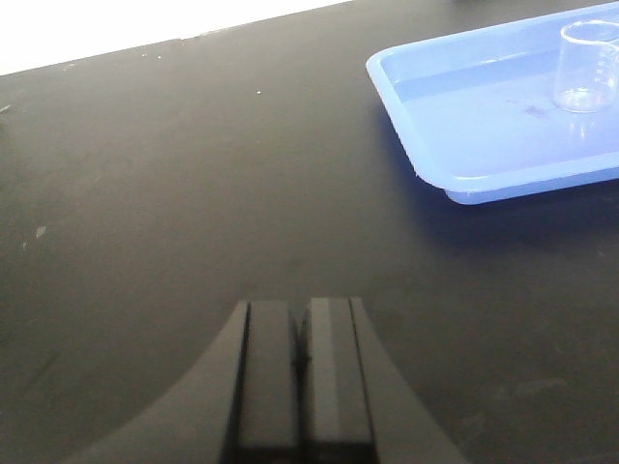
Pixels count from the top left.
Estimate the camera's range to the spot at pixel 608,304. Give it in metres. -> ~0.243 m
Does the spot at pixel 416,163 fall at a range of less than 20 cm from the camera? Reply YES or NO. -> NO
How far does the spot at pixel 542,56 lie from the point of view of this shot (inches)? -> ~18.4 in
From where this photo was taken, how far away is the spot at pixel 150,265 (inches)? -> ~13.2 in
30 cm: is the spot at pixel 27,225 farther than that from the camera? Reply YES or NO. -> YES
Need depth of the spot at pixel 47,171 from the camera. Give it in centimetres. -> ~48.1 cm
